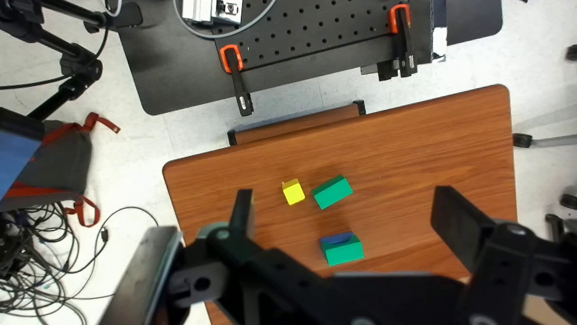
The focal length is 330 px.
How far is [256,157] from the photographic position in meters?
0.553

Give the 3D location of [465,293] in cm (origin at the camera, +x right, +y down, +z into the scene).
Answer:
(4.1, 3.0, 7.7)

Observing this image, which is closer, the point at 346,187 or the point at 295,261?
the point at 295,261

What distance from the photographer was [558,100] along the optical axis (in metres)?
1.349

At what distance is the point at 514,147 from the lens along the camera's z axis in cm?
138.0

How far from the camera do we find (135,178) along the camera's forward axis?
52.66 inches

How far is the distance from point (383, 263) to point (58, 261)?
1.411m

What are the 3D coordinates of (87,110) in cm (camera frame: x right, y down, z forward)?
(-76.2, -20.2, 125.7)

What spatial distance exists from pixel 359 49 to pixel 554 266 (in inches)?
18.99

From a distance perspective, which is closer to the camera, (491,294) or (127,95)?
(491,294)

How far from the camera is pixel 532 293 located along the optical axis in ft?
0.377

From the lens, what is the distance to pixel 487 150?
575 mm

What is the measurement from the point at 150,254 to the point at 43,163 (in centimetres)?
126.3

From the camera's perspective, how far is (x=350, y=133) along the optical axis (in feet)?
1.824

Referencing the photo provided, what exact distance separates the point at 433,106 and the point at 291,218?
1.001 feet

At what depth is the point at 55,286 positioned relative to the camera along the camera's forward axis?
1424 millimetres

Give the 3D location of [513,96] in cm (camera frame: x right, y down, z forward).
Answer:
(90.7, -27.1, 133.6)

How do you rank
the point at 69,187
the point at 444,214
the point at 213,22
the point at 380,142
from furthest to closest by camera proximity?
the point at 69,187, the point at 380,142, the point at 213,22, the point at 444,214

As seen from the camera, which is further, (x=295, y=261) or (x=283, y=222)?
(x=283, y=222)

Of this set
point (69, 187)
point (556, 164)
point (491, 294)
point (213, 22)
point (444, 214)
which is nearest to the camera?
point (491, 294)

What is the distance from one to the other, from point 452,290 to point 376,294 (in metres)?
0.020

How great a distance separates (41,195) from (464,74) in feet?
5.223

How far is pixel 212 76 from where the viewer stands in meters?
0.549
